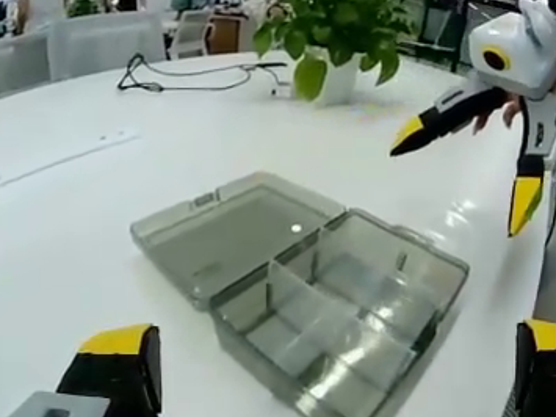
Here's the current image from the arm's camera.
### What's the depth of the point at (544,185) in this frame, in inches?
18.3 inches.

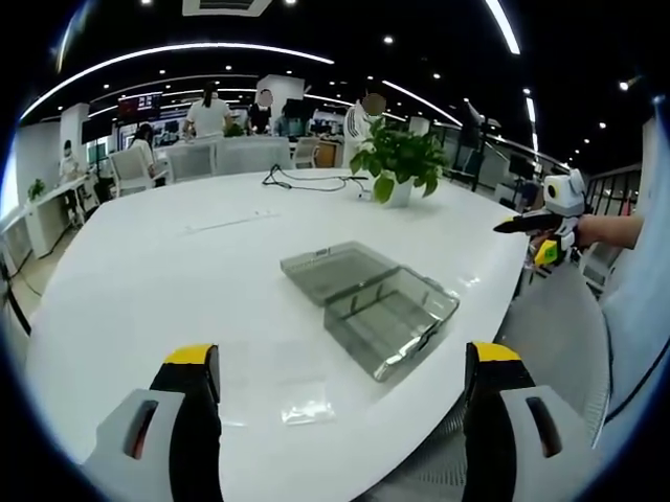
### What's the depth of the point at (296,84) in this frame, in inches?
166.1 inches.

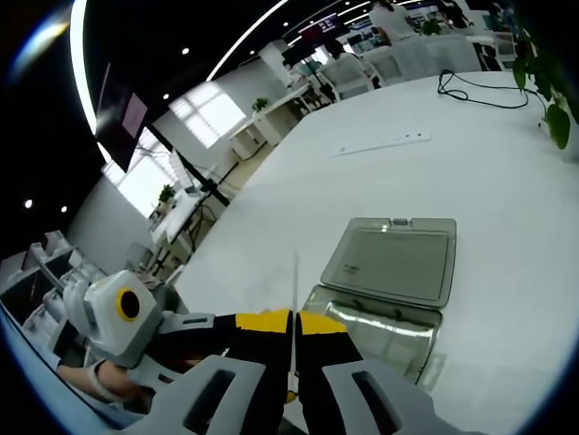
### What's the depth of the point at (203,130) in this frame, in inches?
171.2 inches.

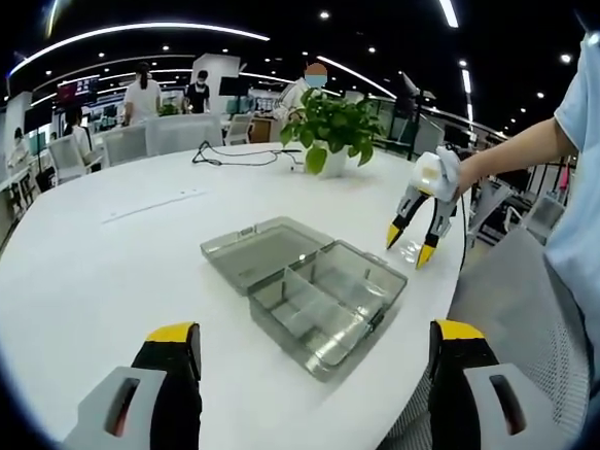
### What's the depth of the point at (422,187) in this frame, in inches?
10.8 inches.

